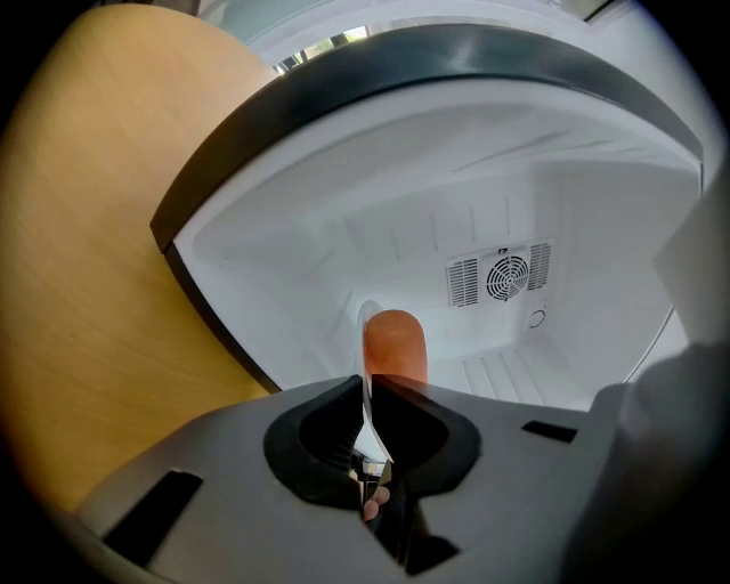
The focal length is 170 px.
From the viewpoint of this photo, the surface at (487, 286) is 25.1 centimetres away.
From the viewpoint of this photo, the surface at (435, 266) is 25.0 centimetres away.
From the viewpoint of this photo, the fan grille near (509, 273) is 23.1 centimetres away.
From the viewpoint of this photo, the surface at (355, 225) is 22.9 centimetres away.
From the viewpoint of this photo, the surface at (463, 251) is 23.2 centimetres away.
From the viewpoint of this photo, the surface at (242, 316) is 8.8 centimetres away.
